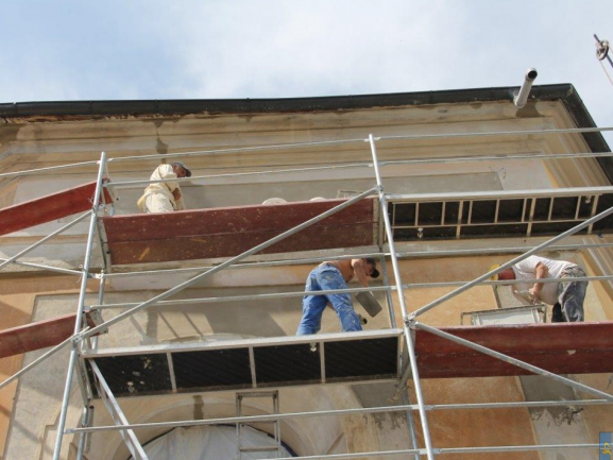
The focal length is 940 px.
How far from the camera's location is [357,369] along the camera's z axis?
23.4ft

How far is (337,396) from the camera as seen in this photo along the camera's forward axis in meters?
8.13

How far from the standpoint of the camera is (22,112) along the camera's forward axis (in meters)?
11.1

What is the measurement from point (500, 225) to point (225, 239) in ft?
8.46

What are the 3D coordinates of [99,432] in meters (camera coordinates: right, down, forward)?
(-1.78, 1.74, 8.02)

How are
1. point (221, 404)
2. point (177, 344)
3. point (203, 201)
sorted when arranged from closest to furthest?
point (177, 344) → point (221, 404) → point (203, 201)

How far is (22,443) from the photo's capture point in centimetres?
765

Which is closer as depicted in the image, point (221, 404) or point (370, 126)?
point (221, 404)

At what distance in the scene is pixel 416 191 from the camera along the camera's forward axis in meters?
10.3

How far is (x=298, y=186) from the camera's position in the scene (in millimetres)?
10524

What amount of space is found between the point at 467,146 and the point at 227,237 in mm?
3882

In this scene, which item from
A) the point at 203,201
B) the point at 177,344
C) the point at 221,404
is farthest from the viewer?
the point at 203,201

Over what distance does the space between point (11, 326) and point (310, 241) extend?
9.47 ft

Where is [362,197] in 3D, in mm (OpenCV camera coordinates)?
(451, -264, 7602)

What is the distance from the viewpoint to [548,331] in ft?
21.8

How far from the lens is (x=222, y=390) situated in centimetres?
711

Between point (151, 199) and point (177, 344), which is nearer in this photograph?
point (177, 344)

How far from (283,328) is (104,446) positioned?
190 cm

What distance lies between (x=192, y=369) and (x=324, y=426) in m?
1.63

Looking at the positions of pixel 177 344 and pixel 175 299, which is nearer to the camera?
pixel 177 344

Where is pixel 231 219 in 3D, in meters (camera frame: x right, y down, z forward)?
(-0.65, -0.09, 8.16)

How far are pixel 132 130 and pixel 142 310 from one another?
318 centimetres

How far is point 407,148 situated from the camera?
10.9 metres
